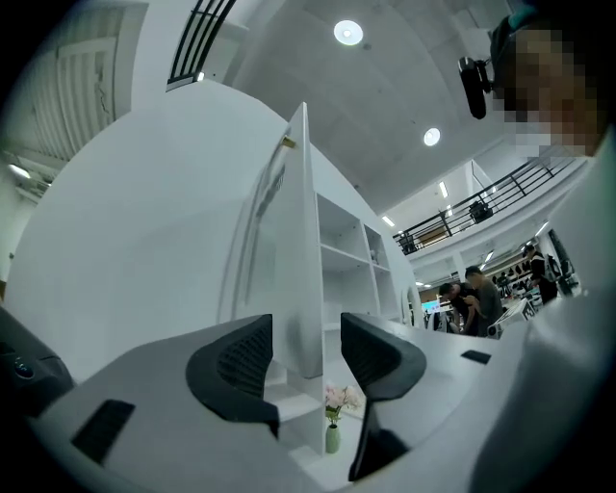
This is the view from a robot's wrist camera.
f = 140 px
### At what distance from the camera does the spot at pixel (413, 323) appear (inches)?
60.1 in.

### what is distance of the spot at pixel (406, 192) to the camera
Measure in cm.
499.3 cm.

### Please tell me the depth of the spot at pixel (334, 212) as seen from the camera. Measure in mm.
902 mm.

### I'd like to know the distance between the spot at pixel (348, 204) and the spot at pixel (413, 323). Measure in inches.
68.9 in.

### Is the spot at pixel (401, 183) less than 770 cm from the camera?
Yes.

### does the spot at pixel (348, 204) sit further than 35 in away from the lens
Yes.

